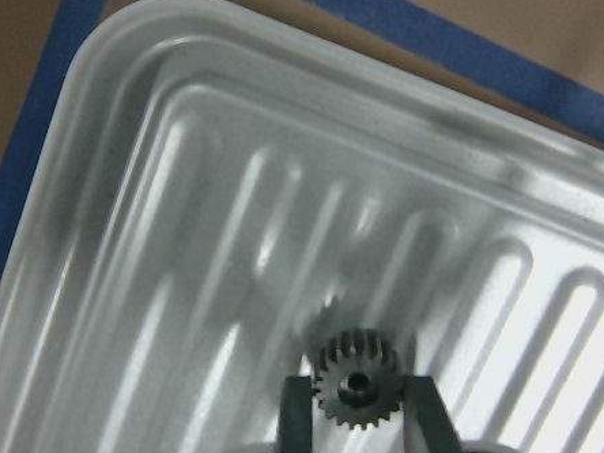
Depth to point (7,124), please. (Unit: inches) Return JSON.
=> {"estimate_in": 6.3}
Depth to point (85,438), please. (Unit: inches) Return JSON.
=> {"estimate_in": 7.0}
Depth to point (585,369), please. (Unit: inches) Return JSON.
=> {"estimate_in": 6.5}
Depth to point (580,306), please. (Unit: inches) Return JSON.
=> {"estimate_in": 6.4}
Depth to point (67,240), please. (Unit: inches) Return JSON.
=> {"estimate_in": 6.4}
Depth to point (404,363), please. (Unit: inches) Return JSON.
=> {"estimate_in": 6.6}
